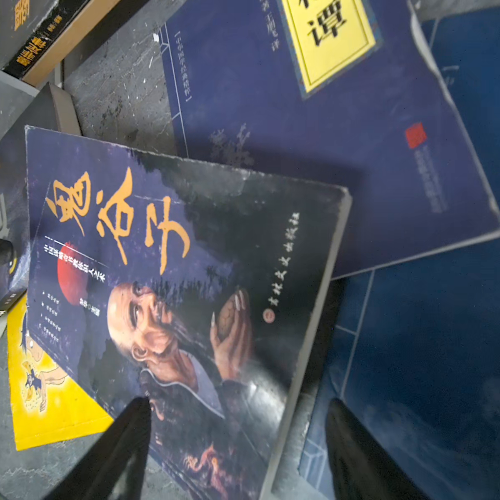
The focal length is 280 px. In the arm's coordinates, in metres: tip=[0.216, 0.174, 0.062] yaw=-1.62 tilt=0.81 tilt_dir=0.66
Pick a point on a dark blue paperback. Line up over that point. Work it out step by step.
Dark blue paperback: pixel (308, 89)
Spot straight below the gripper: (265, 389)
Error right in the picture ≈ 0.019 m
Error up in the picture ≈ 0.121 m
Picture right, in the arm's axes = (cos(yaw), sin(yaw)) = (cos(-1.62), sin(-1.62)) = (-0.049, -0.999)
Picture up, in the arm's axes = (-sin(yaw), cos(yaw)) = (0.999, -0.049)
Move = error right × picture right + error up × picture up = 0.019 × (-0.049, -0.999) + 0.121 × (0.999, -0.049) = (0.120, -0.025) m
Target = tip + move = (0.216, 0.174) + (0.120, -0.025) = (0.336, 0.149) m
Distance to move = √(0.120² + (-0.025)²) = 0.123 m
Already lined up (within 0.02 m)? 0.123 ≥ 0.02, so no
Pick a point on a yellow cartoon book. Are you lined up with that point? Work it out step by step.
Yellow cartoon book: pixel (55, 413)
Spot straight below the gripper: (265, 389)
Error right in the picture ≈ -0.198 m
Error up in the picture ≈ -0.057 m
Picture right, in the arm's axes = (cos(yaw), sin(yaw)) = (cos(-1.62), sin(-1.62)) = (-0.049, -0.999)
Picture up, in the arm's axes = (-sin(yaw), cos(yaw)) = (0.999, -0.049)
Move = error right × picture right + error up × picture up = -0.198 × (-0.049, -0.999) + (-0.057) × (0.999, -0.049) = (-0.047, 0.201) m
Target = tip + move = (0.216, 0.174) + (-0.047, 0.201) = (0.169, 0.375) m
Distance to move = √((-0.047)² + 0.201²) = 0.206 m
Lined up (within 0.02 m)? 0.206 ≥ 0.02, so no
